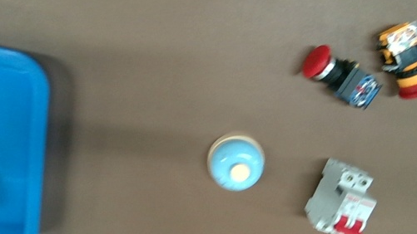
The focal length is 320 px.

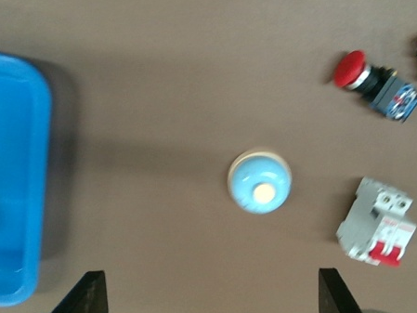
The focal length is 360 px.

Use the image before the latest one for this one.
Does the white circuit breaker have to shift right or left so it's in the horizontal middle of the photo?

left

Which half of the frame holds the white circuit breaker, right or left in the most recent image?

right

